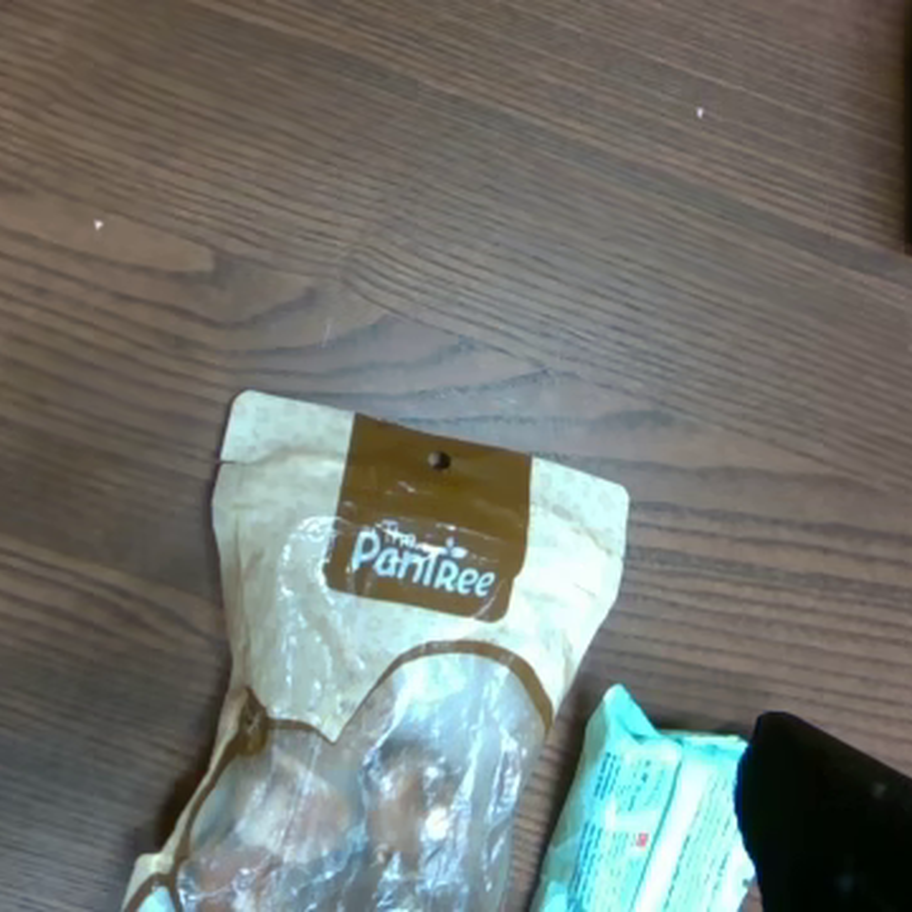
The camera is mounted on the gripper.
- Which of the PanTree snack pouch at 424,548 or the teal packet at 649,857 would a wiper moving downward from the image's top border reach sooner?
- The PanTree snack pouch
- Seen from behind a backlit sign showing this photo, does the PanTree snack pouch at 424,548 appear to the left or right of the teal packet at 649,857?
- Right
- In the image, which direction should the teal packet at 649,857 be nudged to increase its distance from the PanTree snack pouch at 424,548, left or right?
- Right
